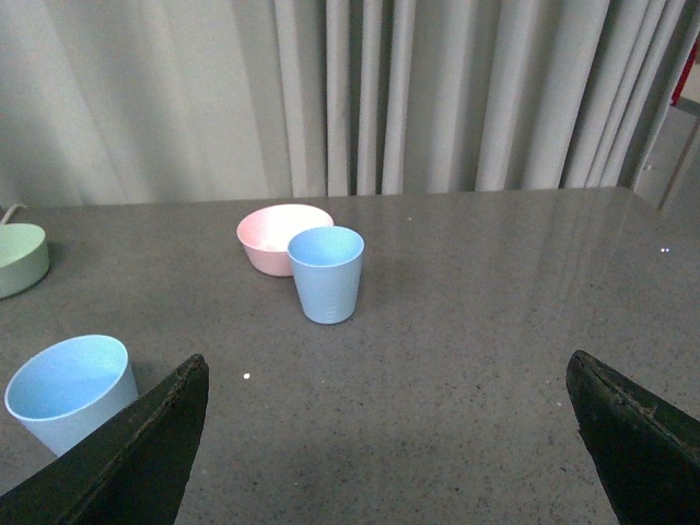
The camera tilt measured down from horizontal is 33 degrees.
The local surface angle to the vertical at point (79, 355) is 16 degrees.
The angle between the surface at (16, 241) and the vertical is 52 degrees.
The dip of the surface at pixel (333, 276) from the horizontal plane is 82 degrees.
